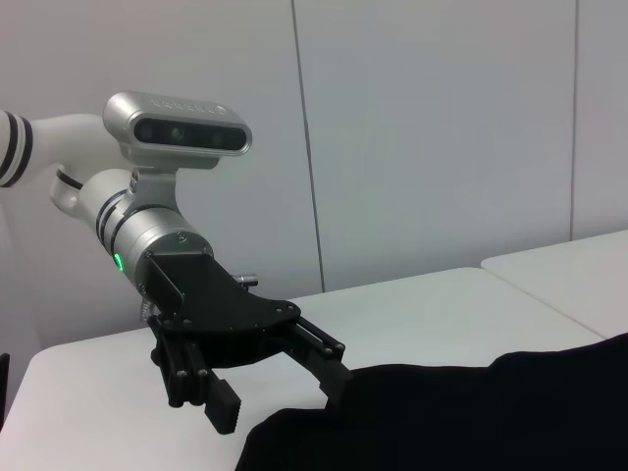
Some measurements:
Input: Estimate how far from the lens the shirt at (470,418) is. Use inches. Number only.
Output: 19.7
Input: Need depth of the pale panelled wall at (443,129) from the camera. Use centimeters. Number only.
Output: 84.9
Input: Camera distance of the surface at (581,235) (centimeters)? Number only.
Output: 94.4
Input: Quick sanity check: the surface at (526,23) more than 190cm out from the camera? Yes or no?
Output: no
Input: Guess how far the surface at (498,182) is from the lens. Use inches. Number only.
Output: 35.1
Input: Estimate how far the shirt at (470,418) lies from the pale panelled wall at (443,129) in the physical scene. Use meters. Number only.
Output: 0.466
